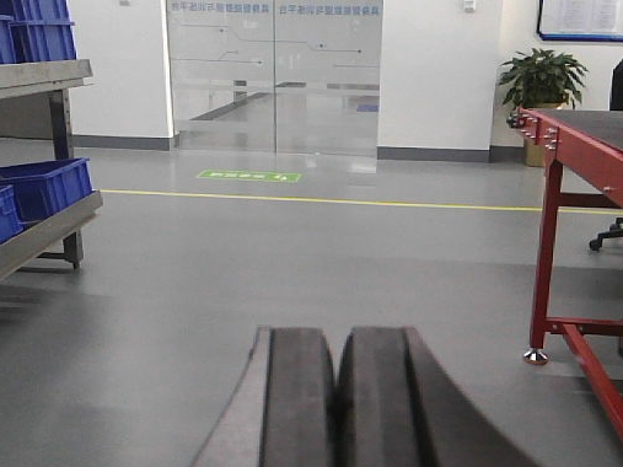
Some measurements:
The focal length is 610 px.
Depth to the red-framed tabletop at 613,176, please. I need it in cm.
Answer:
Approx. 132.0 centimeters.
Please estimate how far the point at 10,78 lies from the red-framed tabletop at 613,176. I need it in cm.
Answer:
Approx. 173.1 centimeters.
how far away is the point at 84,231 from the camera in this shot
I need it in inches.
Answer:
Approx. 125.3 inches.
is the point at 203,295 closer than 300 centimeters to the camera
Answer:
Yes.
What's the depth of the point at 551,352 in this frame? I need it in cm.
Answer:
Approx. 199.3 centimeters.
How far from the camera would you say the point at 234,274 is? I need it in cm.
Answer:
Approx. 262.4 centimeters.
